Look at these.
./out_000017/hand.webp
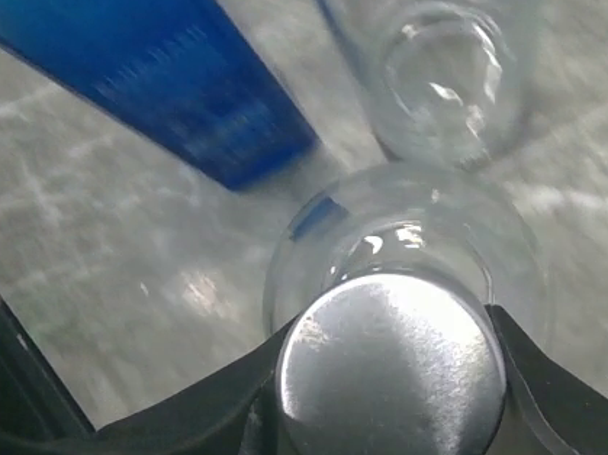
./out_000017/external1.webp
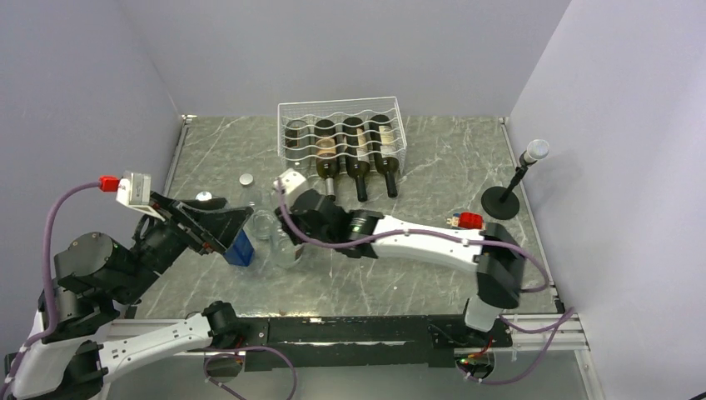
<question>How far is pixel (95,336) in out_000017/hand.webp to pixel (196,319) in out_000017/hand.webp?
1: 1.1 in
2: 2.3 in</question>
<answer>2</answer>
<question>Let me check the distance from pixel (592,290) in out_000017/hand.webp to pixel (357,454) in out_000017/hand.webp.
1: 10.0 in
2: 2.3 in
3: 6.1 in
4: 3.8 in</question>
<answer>1</answer>
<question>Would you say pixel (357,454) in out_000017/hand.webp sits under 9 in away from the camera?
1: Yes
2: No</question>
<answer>1</answer>
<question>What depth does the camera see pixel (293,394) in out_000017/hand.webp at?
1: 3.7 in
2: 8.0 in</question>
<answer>1</answer>
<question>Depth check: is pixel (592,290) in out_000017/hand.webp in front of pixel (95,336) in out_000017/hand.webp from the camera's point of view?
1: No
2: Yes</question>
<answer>2</answer>
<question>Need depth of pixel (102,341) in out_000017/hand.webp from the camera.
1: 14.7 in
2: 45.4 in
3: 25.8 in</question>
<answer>1</answer>
